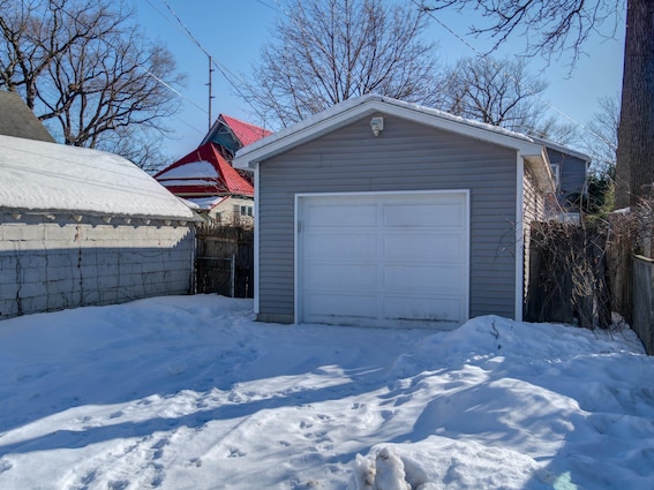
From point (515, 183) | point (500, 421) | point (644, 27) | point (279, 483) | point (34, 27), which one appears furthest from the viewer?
point (34, 27)

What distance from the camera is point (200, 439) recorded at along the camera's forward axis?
158 inches

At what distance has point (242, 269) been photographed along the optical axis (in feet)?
41.2

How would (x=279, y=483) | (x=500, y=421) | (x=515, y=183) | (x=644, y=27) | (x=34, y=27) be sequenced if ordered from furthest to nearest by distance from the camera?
(x=34, y=27) → (x=644, y=27) → (x=515, y=183) → (x=500, y=421) → (x=279, y=483)

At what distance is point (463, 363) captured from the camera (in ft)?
19.5

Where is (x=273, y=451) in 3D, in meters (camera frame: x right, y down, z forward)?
(-0.38, 1.49, 3.76)

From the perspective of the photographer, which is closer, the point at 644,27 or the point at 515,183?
the point at 515,183

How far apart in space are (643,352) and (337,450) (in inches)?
198

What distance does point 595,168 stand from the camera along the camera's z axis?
27.9 metres

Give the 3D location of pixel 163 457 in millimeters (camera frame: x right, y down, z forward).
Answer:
(-1162, 1504, 3694)

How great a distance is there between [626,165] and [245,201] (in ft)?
51.3

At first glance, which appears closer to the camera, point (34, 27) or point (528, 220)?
point (528, 220)

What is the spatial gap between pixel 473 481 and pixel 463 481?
56 mm

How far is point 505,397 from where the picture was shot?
14.0ft

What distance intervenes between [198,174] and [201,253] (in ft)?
32.3

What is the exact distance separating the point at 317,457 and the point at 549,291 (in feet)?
21.7

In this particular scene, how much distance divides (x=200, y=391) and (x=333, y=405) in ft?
4.72

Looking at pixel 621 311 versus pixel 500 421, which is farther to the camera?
pixel 621 311

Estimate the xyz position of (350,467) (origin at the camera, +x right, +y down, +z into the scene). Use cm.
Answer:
(15, 145, 340)

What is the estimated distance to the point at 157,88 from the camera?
30779 millimetres

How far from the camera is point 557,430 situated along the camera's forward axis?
365cm

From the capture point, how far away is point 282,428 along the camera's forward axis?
4.23 m

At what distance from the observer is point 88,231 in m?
9.99
